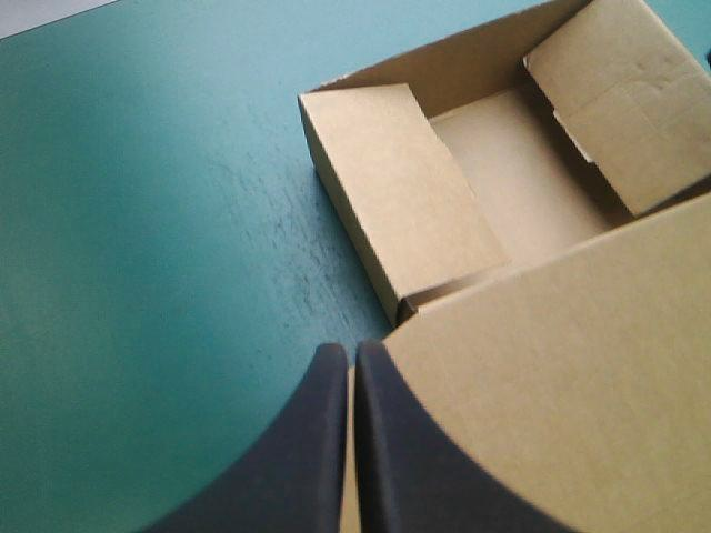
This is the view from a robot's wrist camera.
Seen from the camera, the spot at pixel (108, 415) lies at a depth of 16.7in.
The estimated distance from the spot at pixel (432, 29) to the spot at pixel (207, 388) is 16.5in.
Out of the spot at pixel (207, 388) and the spot at pixel (221, 513), closest to the camera is the spot at pixel (221, 513).
